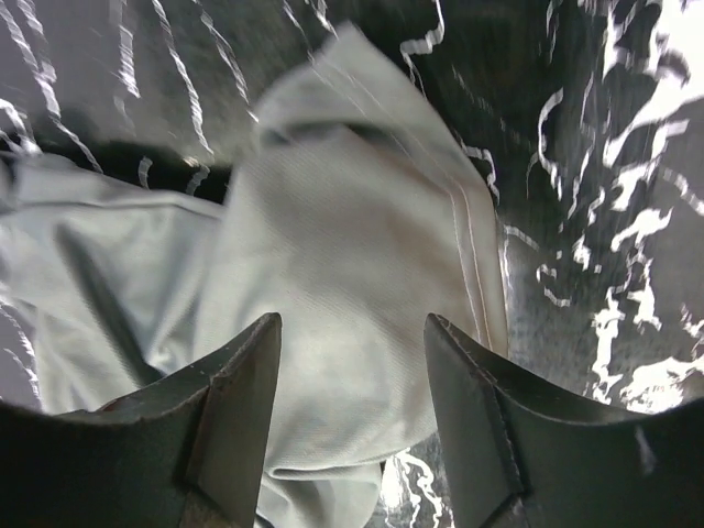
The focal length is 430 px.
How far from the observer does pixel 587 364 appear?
8.23 inches

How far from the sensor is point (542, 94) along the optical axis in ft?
0.530

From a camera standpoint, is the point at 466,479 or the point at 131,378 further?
the point at 131,378

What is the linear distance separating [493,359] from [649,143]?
0.120 meters

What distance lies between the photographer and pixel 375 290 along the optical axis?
17.7cm

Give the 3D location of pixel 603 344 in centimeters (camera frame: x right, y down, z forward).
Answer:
(11.7, 3.6, 20.2)

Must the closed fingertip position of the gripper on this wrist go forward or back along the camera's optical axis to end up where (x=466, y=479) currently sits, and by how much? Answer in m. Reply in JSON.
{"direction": "back", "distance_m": 0.052}

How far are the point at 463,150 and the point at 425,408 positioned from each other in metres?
0.119

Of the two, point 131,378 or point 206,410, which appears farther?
point 131,378

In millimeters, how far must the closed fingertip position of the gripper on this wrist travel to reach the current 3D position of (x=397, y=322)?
38

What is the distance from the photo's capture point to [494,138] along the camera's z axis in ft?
0.566

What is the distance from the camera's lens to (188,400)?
7.7cm

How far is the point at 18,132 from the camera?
0.225m

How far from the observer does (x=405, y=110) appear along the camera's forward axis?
16.3 centimetres

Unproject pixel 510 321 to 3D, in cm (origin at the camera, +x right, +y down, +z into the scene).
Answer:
(7.5, 2.6, 20.9)

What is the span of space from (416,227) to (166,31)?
13.6cm

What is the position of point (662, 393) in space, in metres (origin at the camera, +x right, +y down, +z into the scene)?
(0.149, 0.060, 0.207)

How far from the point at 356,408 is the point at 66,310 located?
0.509ft

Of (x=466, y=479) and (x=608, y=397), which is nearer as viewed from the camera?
(x=466, y=479)

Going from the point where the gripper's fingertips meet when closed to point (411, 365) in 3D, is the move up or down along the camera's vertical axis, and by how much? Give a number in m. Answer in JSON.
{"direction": "down", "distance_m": 0.023}

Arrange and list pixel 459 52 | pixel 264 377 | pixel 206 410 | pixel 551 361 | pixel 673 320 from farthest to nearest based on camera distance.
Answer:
1. pixel 551 361
2. pixel 673 320
3. pixel 459 52
4. pixel 264 377
5. pixel 206 410

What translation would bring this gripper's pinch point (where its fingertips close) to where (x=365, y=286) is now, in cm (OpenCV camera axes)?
(0.6, -1.2, 2.6)

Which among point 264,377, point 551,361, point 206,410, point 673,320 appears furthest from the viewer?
point 551,361

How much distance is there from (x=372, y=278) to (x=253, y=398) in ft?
0.255

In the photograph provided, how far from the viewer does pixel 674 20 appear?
0.469 ft

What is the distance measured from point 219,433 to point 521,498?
0.056m

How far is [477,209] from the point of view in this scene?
0.605 feet
